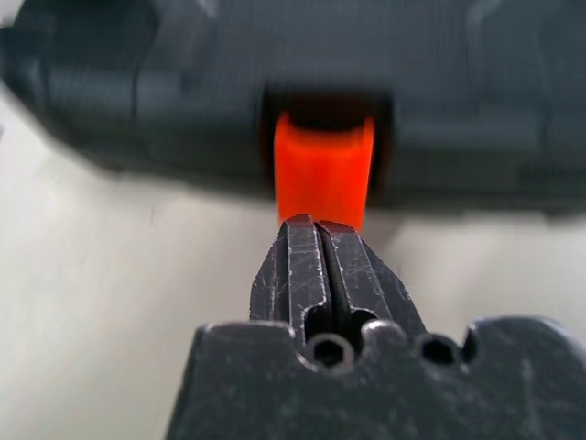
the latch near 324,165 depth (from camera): 9.1cm.
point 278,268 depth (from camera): 7.3cm.
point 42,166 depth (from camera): 16.6cm.
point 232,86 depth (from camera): 10.1cm.
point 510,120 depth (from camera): 9.3cm.
